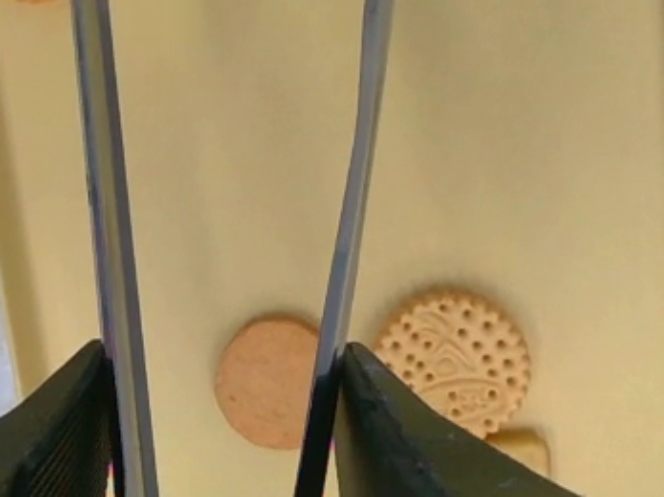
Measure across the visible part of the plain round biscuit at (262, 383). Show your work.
True size ~ 4.3 cm
Edge pixels: (253, 441), (274, 315)
Size in pixels = sqrt((274 - 253)**2 + (441 - 315)**2) = 128 px
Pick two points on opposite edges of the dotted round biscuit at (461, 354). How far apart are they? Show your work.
True size ~ 4.7 cm
Edge pixels: (406, 302), (519, 408)
Size in pixels = sqrt((519 - 406)**2 + (408 - 302)**2) = 155 px
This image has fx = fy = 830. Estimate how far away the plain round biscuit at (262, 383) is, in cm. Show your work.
Depth = focal length * true size / size in pixels = 830 * 4.3 / 128 = 27.9 cm
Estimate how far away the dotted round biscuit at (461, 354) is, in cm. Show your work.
Depth = focal length * true size / size in pixels = 830 * 4.7 / 155 = 25.2 cm
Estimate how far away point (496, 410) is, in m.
0.252
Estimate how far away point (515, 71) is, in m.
0.247
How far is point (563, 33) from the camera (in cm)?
24.2
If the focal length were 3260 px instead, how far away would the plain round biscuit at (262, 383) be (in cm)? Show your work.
Depth = focal length * true size / size in pixels = 3260 * 4.3 / 128 = 109.5 cm
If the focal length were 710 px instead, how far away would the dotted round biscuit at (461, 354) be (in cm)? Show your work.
Depth = focal length * true size / size in pixels = 710 * 4.7 / 155 = 21.5 cm
